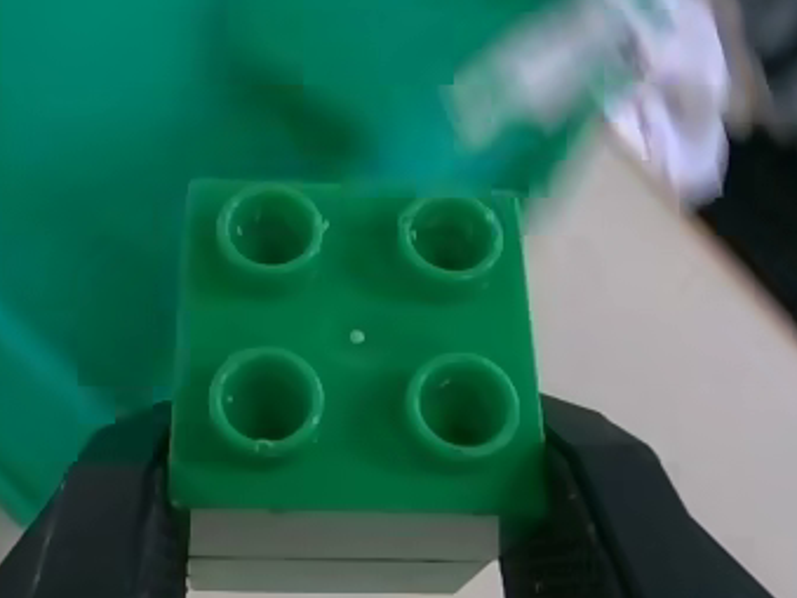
Give your best guess for how wide the green block is. [cm] Just the number.
3.2
How much distance separates the camera from the green block? [cm] Just the number.
8.3
